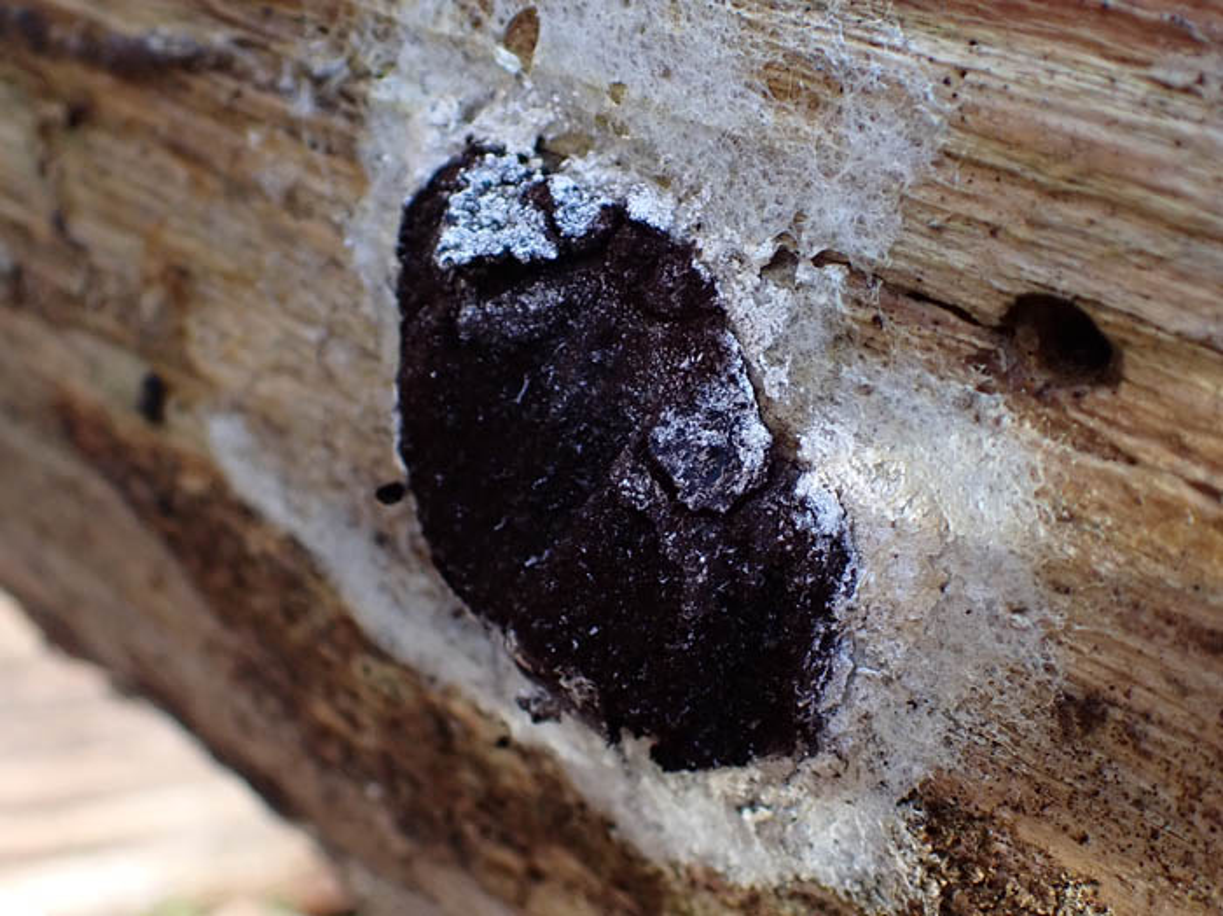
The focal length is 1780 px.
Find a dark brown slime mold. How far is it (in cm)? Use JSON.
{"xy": [608, 467], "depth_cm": 8.0}
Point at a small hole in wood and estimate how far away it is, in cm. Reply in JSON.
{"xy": [1059, 341], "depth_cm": 7.5}
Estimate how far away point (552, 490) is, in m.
0.081
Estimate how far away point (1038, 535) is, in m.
0.075
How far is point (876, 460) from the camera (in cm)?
7.8
